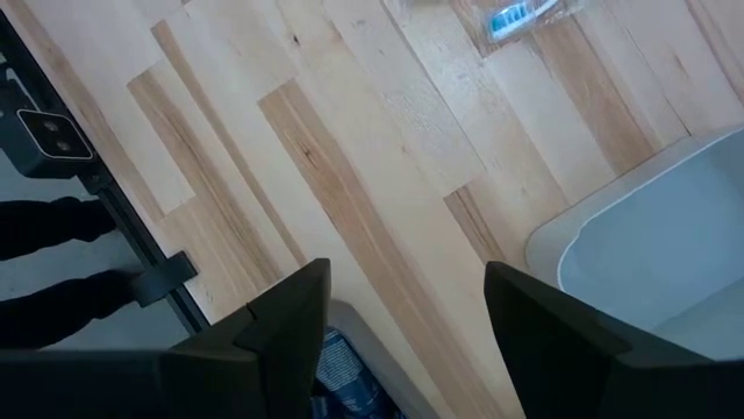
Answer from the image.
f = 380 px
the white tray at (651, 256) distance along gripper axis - 7.1 in.
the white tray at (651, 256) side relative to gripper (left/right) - Right.
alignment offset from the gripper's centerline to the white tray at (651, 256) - Right: 8.7 in, down: 3.5 in.
